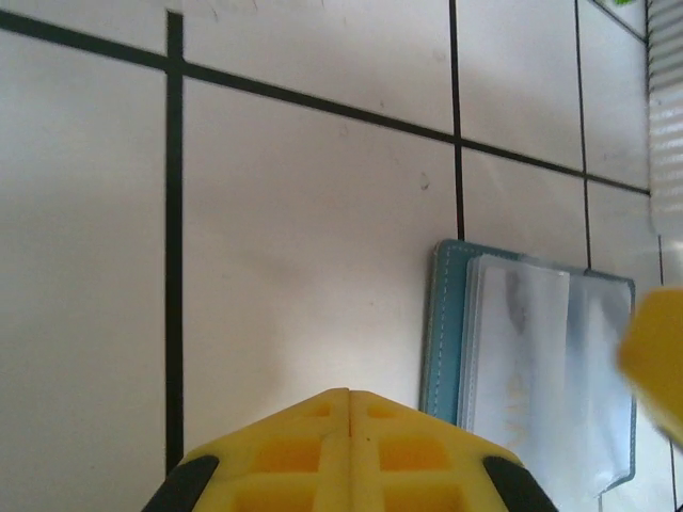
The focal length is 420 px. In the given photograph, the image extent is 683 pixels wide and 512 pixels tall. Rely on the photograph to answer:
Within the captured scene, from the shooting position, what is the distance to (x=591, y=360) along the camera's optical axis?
188 mm

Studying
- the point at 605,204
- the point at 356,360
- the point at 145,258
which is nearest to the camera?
the point at 145,258

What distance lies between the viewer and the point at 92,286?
84mm

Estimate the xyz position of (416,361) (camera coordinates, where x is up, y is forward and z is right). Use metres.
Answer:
(-0.033, 0.136, 0.025)

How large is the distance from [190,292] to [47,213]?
32 millimetres

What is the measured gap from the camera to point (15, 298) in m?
0.077

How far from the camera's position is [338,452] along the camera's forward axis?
65mm

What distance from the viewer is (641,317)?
6.9cm

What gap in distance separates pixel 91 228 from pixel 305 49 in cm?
7.4

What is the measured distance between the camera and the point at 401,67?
139mm

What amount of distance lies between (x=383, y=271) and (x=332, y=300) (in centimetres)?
2.1

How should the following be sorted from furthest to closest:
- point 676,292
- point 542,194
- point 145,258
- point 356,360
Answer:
point 542,194
point 356,360
point 145,258
point 676,292

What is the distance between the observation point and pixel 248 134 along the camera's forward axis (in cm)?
10.6

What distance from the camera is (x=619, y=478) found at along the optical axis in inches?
8.35

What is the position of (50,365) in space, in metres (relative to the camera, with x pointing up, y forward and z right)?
(-0.020, 0.080, -0.055)

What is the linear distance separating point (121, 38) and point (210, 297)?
59 millimetres

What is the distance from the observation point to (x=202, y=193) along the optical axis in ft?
0.322

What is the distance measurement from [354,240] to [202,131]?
5.1cm

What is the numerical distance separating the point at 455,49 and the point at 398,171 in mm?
59

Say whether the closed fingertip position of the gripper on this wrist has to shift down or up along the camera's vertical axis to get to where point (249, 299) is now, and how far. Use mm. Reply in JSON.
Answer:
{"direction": "up", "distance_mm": 24}

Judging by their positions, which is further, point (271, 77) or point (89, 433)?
point (271, 77)

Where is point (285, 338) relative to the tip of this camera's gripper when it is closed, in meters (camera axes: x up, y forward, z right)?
(0.013, 0.015, -0.015)

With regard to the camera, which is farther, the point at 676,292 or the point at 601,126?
the point at 601,126

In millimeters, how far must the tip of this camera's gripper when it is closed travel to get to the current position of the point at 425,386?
50

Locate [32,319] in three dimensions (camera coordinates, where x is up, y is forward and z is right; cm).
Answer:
(-1.1, 7.8, -5.8)

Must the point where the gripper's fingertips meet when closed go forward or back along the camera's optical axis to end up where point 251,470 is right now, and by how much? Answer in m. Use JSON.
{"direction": "back", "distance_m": 0.031}

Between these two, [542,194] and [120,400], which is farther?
[542,194]
